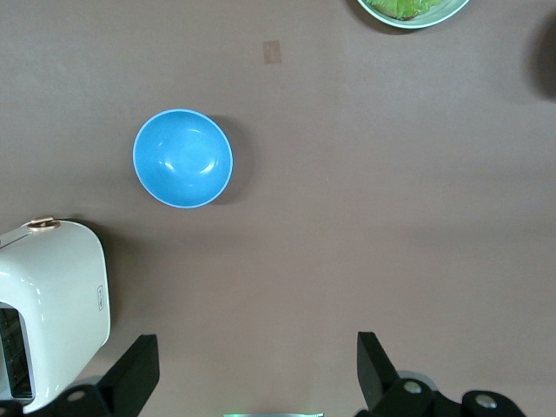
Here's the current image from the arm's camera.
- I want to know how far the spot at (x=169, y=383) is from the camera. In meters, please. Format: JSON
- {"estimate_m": 0.624}
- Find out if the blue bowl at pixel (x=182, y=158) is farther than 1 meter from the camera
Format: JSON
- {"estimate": false}
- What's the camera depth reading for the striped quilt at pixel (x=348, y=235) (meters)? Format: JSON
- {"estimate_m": null}
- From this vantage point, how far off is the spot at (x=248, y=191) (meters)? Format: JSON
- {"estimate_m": 0.529}
